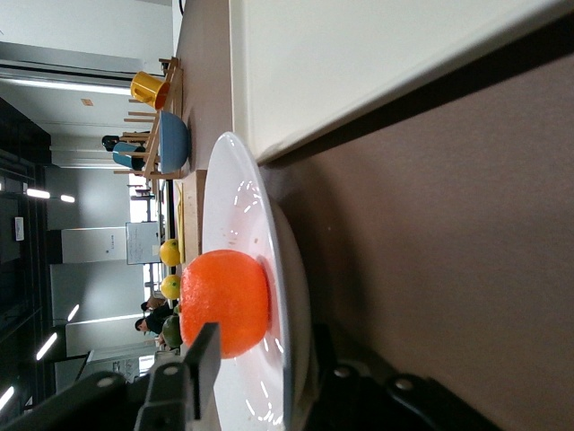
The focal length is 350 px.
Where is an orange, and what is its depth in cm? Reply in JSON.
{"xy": [224, 282], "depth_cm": 20.2}
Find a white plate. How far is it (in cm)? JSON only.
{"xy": [260, 383], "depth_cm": 21.8}
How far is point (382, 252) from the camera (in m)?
0.131
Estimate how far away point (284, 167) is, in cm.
22.0
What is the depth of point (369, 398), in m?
0.107
